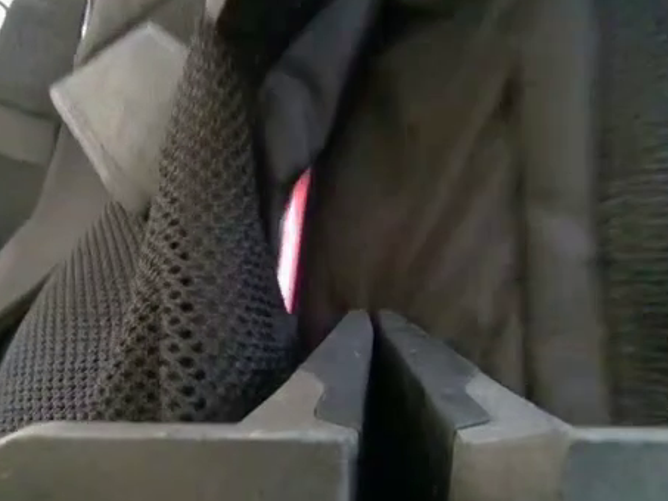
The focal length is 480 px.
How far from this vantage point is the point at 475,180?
11.9 centimetres

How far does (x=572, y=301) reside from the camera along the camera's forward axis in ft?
0.344

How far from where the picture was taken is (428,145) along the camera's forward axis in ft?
0.407

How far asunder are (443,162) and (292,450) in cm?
10.0

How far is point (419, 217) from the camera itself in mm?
121

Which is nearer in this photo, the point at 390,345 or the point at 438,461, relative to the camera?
the point at 438,461

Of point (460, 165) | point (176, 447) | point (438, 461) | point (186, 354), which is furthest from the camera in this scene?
point (460, 165)

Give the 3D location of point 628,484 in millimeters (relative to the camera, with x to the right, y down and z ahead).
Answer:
(22, 18, 36)

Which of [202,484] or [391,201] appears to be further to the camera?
[391,201]

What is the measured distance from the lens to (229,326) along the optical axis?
8.5cm

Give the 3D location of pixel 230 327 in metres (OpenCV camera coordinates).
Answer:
(-0.018, 0.014, 0.085)

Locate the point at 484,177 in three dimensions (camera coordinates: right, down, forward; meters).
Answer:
(0.037, -0.018, 0.119)

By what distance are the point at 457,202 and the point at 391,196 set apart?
0.055ft

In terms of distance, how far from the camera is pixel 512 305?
4.26 inches

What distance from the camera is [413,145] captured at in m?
0.125

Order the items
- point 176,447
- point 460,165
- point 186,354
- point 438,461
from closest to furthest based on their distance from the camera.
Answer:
1. point 176,447
2. point 438,461
3. point 186,354
4. point 460,165

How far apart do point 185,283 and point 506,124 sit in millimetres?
86

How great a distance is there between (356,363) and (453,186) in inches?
2.38

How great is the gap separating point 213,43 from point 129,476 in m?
0.088

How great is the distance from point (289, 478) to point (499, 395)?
1.65 inches

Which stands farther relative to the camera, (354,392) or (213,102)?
(213,102)

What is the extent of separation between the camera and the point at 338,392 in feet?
0.221

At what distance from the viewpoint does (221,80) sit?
97 millimetres
